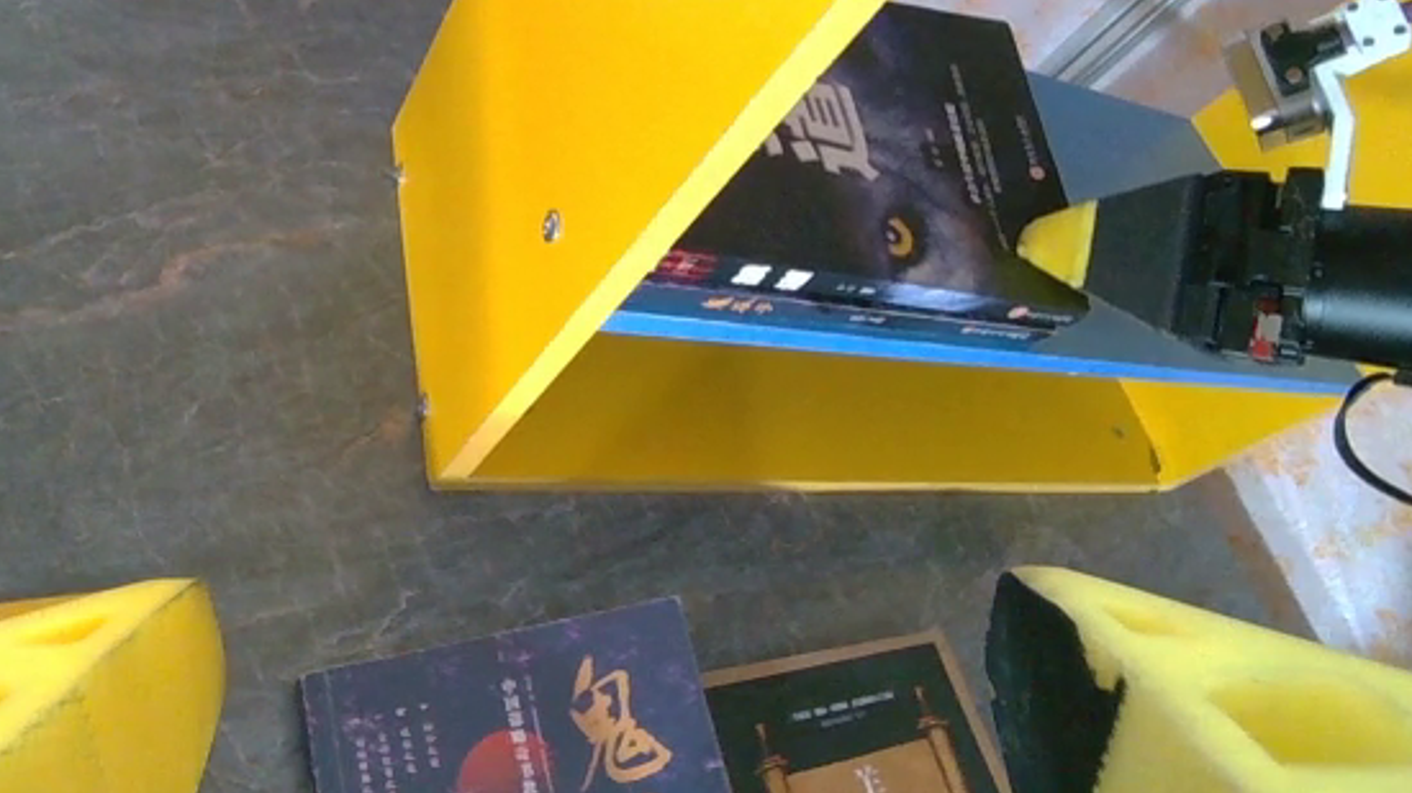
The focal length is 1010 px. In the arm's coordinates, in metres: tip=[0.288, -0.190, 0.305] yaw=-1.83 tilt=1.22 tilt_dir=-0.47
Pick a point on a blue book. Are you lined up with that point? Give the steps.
Blue book: pixel (563, 730)
Where the gripper would land if lowered vertically: below the image
Offset right in the image ≈ 0.128 m
Offset up in the image ≈ 0.073 m
Image right, in the arm's axes = (cos(yaw), sin(yaw)) = (cos(-1.83), sin(-1.83)) = (-0.256, -0.967)
Image up, in the arm's axes = (-sin(yaw), cos(yaw)) = (0.967, -0.256)
Move = offset right · image right + offset up · image up = 0.128 · (-0.256, -0.967) + 0.073 · (0.967, -0.256) = (0.038, -0.142) m
New position = tip + move = (0.288, -0.190) + (0.038, -0.142) = (0.326, -0.332) m
Distance to move = √(0.038² + (-0.142)²) = 0.147 m
Lined up (within 0.02 m)? 0.147 ≥ 0.02, so no
